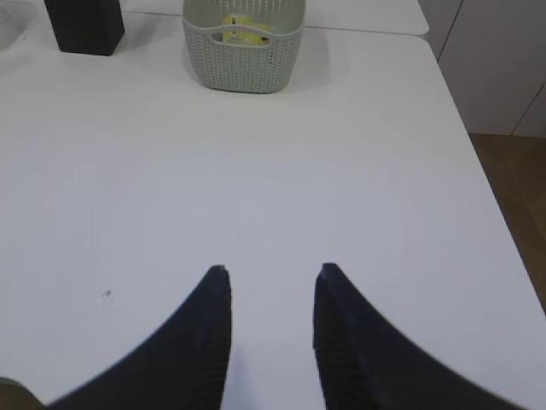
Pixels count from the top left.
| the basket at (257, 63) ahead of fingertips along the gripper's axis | 43.6 cm |
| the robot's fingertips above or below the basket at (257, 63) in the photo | below |
